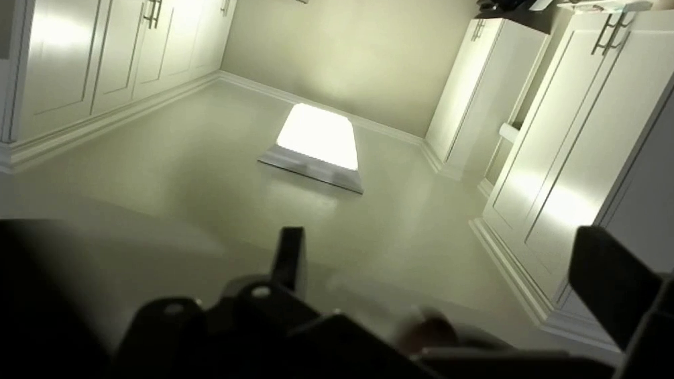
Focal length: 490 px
Of the spot at <528, 178> and the spot at <426, 157>, the lower depth value goes to the spot at <528, 178>.
Between the spot at <99, 125> and the spot at <426, 157>, the distance is 2.6m.
From the camera's viewpoint, the farther of the spot at <455, 74> and the spot at <453, 265> is the spot at <455, 74>.
The 3D distance between the spot at <455, 74> and the spot at <453, 265> comes to 2.5m.
